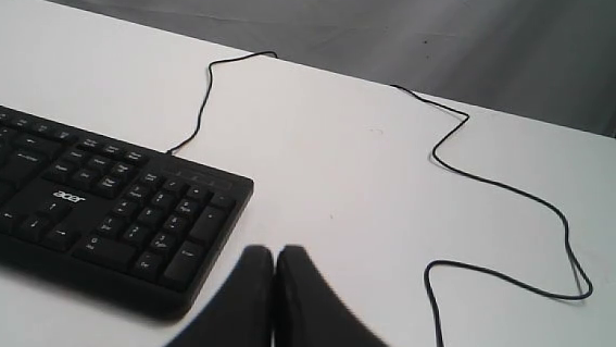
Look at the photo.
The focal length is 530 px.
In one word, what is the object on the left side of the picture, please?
Keyboard
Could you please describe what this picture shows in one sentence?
A black Acer keyboard sits on the left of a white table, with a thin black cable running across the right side and a dark gripper visible at the bottom edge.
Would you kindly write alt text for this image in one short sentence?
A black keyboard and a black cable on a white tabletop.
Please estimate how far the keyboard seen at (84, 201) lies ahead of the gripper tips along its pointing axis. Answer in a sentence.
Depth-wise, along the approach, the keyboard seen at (84, 201) lies in front of the fingers by 241 millimeters.
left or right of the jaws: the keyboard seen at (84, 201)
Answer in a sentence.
To grasp the keyboard seen at (84, 201), the jaws have to slide left.
